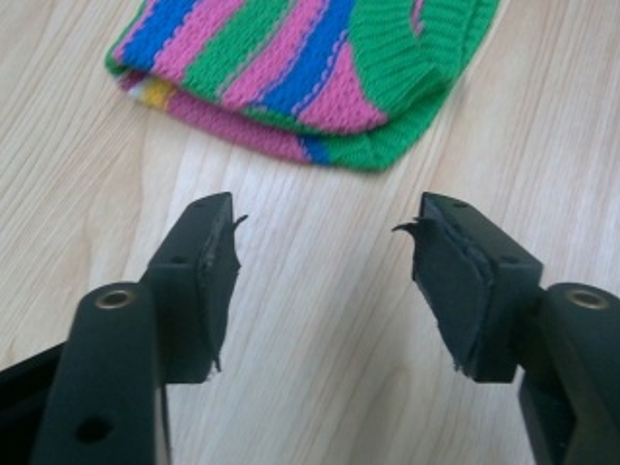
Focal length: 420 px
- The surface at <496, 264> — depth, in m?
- The surface at <496, 264> sits about 0.075 meters away.
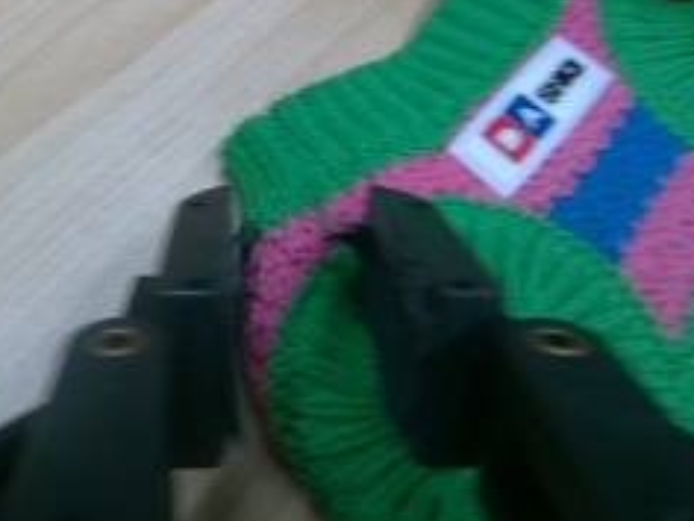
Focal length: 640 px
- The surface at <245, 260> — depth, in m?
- The surface at <245, 260> sits about 0.097 meters away.
